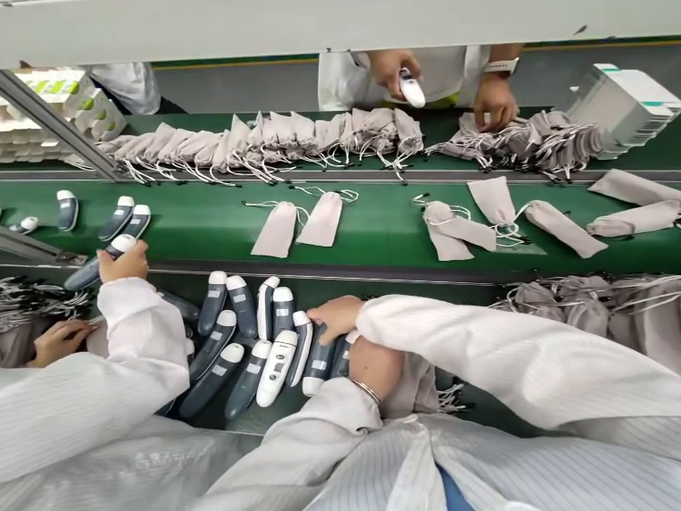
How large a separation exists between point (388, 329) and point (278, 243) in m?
0.347

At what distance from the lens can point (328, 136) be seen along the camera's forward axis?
2.508 ft

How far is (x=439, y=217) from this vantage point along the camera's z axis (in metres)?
0.564

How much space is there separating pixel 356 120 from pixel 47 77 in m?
0.820

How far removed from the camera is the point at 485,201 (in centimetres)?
66.8

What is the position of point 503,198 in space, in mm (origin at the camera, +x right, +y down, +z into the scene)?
(351, -166, 665)

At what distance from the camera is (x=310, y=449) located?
0.918 feet

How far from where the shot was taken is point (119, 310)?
37.0cm

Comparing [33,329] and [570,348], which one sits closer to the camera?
[570,348]

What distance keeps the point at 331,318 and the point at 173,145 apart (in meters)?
0.758

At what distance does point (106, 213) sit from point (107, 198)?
75 millimetres

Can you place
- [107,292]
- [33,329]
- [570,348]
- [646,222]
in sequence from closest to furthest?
[570,348], [107,292], [33,329], [646,222]

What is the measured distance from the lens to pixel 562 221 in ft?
2.063

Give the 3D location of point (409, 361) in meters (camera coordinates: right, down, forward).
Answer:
(0.103, 0.216, 0.436)

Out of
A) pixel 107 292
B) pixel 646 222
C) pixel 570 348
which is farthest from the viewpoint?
pixel 646 222

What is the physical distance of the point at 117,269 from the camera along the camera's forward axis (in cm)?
41.3

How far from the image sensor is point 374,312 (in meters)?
0.349

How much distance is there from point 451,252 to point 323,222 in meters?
0.273

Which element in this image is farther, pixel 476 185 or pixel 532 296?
pixel 476 185

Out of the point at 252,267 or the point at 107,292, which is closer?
the point at 107,292

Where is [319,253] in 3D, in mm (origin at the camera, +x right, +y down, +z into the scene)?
(-46, -4, 600)

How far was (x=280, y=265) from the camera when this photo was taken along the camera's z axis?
1.887ft

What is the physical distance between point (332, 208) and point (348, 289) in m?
0.246
